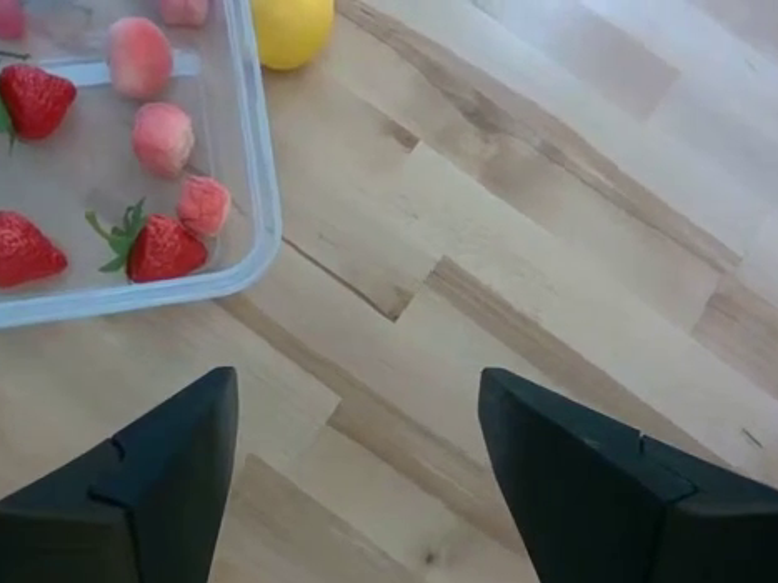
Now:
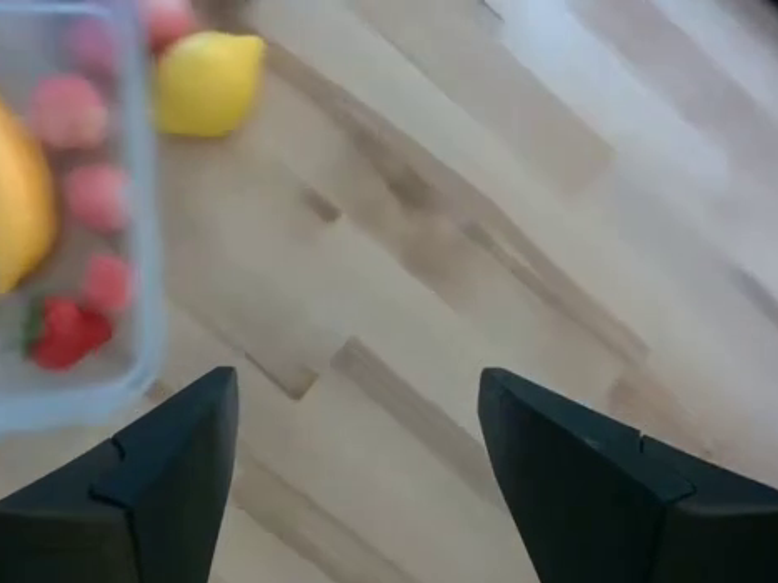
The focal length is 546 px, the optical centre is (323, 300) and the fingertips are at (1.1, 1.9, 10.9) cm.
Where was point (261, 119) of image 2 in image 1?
[333, 56]
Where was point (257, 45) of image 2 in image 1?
out of view
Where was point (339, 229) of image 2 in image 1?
[418, 153]
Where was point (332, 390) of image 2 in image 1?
[427, 309]
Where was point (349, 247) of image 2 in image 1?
[430, 170]
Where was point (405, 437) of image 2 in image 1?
[504, 352]
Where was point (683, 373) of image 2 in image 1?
out of view
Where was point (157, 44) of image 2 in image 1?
out of view
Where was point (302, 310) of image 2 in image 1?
[391, 233]
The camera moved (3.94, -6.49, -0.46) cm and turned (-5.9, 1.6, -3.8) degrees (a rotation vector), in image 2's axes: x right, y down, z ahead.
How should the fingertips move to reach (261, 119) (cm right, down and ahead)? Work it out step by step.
In image 1: (333, 56)
Lens distortion: small
Corrected for the turn = (333, 56) rotated by (5.9, -1.6, 3.8) degrees = (337, -14)
Disparity in y = -14 - 119 = -133 px
Pixels from centre = -14 - 300 = -314 px
Depth = (focal length · move down - pixels from centre · move ahead) / disparity = (546 · (-6.49) - (-314) · (-0.46)) / (-133) = (-3543.54 - 144.44) / (-133) = -3687.98 / (-133) = 27.7 cm
Right of the camera = (x - centre x) · depth / focal length = (261 - 323) · 27.7 / 546 = -3.1 cm
Down from the camera = (y - centre y) · depth / focal length = (119 - 300) · 27.7 / 546 = -9.2 cm
Offset = (right, down, depth) - fingertips = (-3.1, -9.2, 27.7) - (1.1, 1.9, 10.9) = (-4.2, -11.1, 16.8) cm
Between the fingers? no
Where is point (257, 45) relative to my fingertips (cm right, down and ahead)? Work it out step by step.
In image 1: out of view, so can't triangulate
Estimated depth ≈ 25.4 cm
Right of the camera = (x - centre x) · depth / focal length = (257 - 323) · 25.4 / 546 = -3.1 cm
Down from the camera = (y - centre y) · depth / focal length = (45 - 300) · 25.4 / 546 = -11.9 cm
Offset = (right, down, depth) - fingertips = (-3.1, -11.9, 25.4) - (1.1, 1.9, 10.9) = (-4.2, -13.8, 14.5) cm
Between the fingers? no
